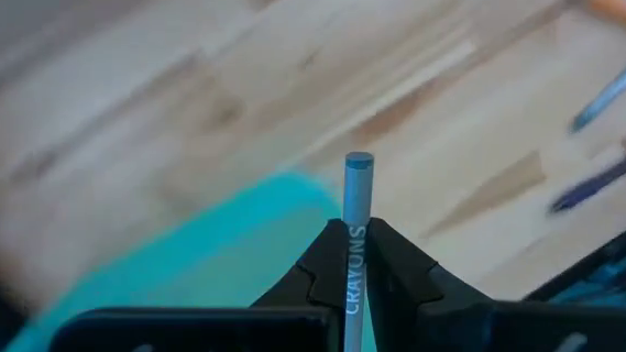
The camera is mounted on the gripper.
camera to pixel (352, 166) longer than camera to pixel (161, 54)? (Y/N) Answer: N
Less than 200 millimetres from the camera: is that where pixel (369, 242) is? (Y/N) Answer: Y
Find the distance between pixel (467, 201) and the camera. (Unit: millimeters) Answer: 268
